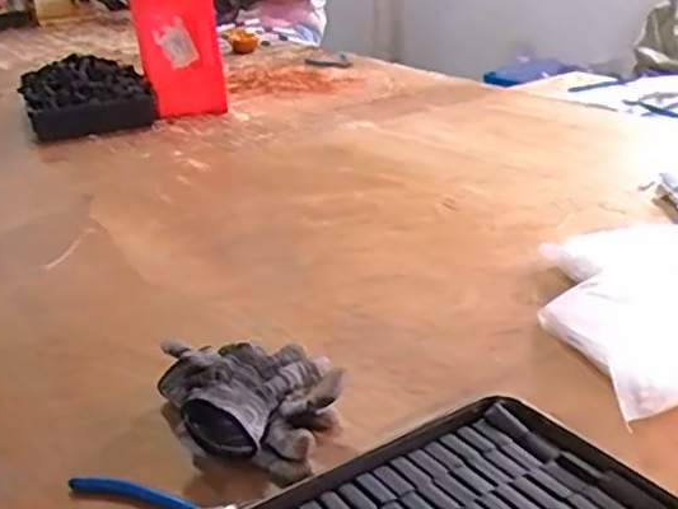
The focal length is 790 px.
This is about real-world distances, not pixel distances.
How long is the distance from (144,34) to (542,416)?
1.114 meters

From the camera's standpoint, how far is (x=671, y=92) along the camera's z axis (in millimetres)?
1612

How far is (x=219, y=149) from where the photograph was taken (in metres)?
1.334

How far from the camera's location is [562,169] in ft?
3.957

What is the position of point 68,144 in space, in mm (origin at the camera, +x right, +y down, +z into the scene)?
(-497, -202, 1429)

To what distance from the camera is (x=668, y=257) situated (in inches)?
32.52

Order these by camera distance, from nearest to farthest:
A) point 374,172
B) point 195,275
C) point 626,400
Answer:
point 626,400
point 195,275
point 374,172

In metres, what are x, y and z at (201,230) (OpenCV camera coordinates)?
(-0.176, -0.030, 1.005)

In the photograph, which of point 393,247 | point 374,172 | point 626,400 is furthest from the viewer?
point 374,172

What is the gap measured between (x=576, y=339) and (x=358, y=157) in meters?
0.622

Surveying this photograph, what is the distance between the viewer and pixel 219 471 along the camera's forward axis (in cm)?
58.5

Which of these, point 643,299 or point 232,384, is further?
point 643,299

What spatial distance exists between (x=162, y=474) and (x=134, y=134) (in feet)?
3.163

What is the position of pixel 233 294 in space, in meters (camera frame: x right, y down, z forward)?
(-0.112, 0.043, 0.838)

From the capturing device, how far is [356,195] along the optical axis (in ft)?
3.740

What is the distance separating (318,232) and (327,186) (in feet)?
0.515

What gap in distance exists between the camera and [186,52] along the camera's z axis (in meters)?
1.472

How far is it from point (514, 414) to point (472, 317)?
0.623ft

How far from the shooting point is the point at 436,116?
4.776 feet

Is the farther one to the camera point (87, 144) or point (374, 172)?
point (87, 144)

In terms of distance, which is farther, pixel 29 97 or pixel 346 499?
pixel 29 97

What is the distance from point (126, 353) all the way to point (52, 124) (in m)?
0.810

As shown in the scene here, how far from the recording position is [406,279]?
898mm
